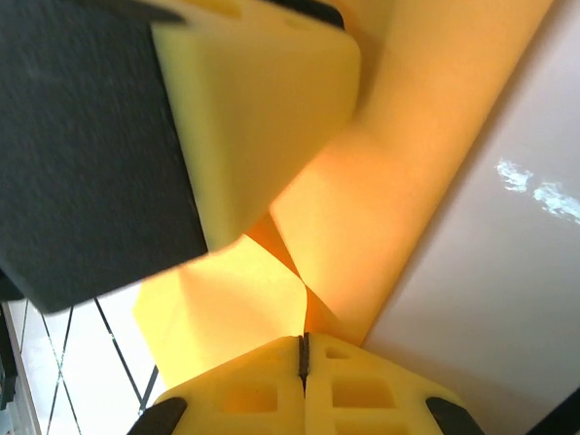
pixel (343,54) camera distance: 6 cm
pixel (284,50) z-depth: 5 cm
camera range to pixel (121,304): 19 cm
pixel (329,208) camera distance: 9 cm
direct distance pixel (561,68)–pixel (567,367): 5 cm
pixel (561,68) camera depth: 6 cm
